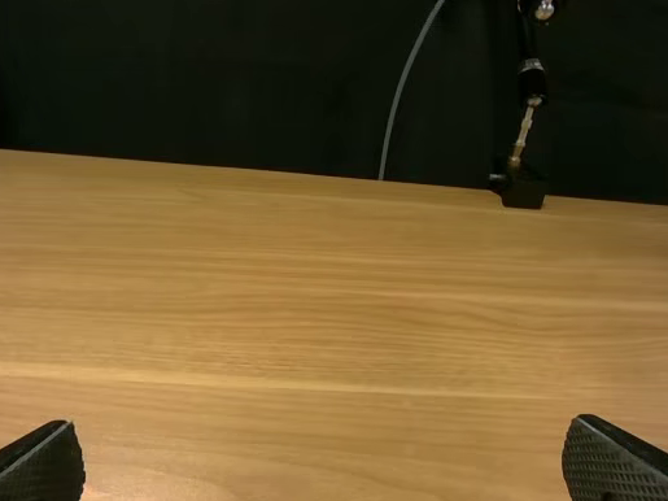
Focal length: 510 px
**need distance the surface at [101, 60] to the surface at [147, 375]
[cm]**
49.3

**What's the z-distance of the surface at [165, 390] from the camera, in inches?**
11.4

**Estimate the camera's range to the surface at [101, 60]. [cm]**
63.2

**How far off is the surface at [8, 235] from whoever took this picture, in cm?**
41.5

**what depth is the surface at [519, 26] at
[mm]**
612

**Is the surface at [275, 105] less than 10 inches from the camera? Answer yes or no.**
no

